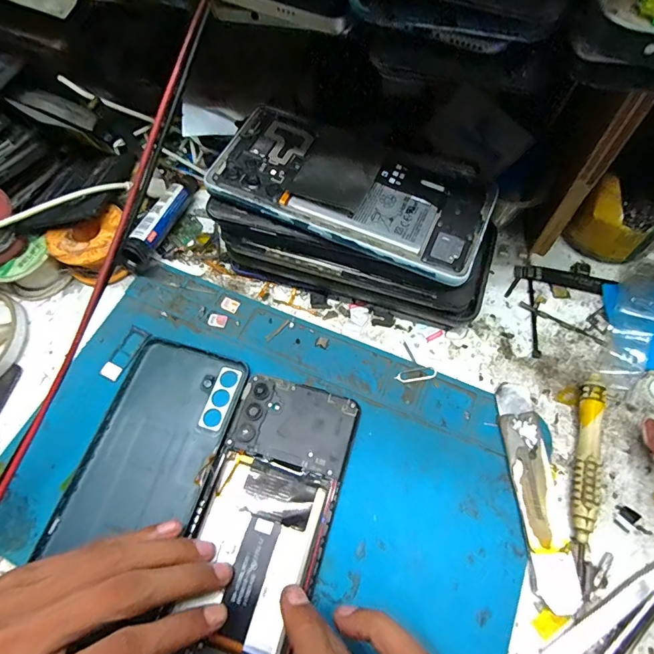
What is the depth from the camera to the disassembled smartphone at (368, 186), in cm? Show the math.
Opposite edges: (225, 147), (482, 243)
Physical size across the line of sight ≈ 15.6 cm
Size in pixels = √((482 - 225)² + (243 - 147)²) = 274 px
Focal length ≈ 420 px
Depth = focal length × physical size / size in pixels = 420 × 15.6 / 274 = 23.9 cm
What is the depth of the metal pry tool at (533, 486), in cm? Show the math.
Opposite edges: (515, 385), (562, 617)
Physical size across the line of sight ≈ 13.0 cm
Size in pixels = √((562 - 515)² + (617 - 385)²) = 237 px
Depth = focal length × physical size / size in pixels = 420 × 13.0 / 237 = 23.0 cm
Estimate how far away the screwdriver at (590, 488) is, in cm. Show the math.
Opposite edges: (596, 376), (584, 599)
Physical size across the line of sight ≈ 12.4 cm
Size in pixels = √((596 - 584)² + (599 - 376)²) = 223 px
Depth = focal length × physical size / size in pixels = 420 × 12.4 / 223 = 23.4 cm
